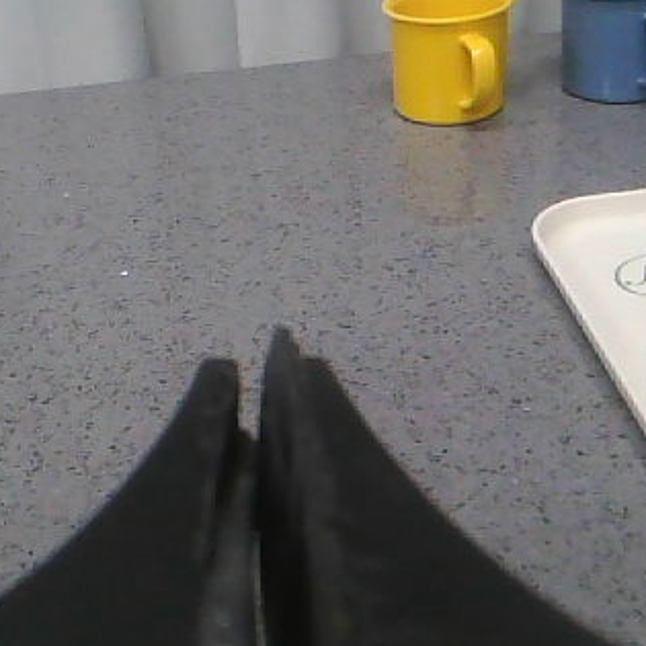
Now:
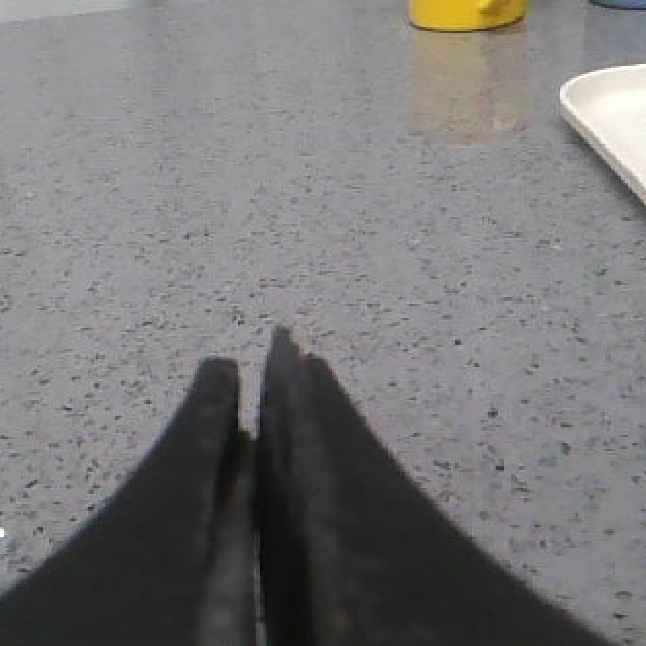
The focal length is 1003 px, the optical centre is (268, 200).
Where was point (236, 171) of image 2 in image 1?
[237, 300]
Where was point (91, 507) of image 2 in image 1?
out of view
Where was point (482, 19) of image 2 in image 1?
[464, 115]
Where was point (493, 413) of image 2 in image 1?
hidden
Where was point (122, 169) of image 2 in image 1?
[131, 293]
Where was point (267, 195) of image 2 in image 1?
[267, 332]
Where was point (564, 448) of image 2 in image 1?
hidden
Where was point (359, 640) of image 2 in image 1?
on the gripper
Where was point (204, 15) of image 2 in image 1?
[199, 89]
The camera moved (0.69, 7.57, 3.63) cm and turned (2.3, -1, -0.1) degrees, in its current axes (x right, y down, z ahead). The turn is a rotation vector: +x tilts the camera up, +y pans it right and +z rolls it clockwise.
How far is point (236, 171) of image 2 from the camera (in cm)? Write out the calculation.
Match in image 1: (237, 300)
Lens distortion: small
With the camera's turn undone = (237, 300) rotated by (-2.3, 1, 0.1) degrees = (254, 341)
Disparity in y = 341 − 171 = 170 px
Pixels from centre = 341 − 200 = 141 px
Depth = (focal length × move down − pixels from centre × move ahead) ÷ disparity = (1003 × 7.57 − 141 × 3.63) ÷ 170 = (7592.71 − 511.83) ÷ 170 = 7080.88 ÷ 170 = 41.7 cm
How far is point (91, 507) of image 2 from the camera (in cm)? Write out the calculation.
Match in image 1: out of view, so can't triangulate
Estimated depth ≈ 23.4 cm
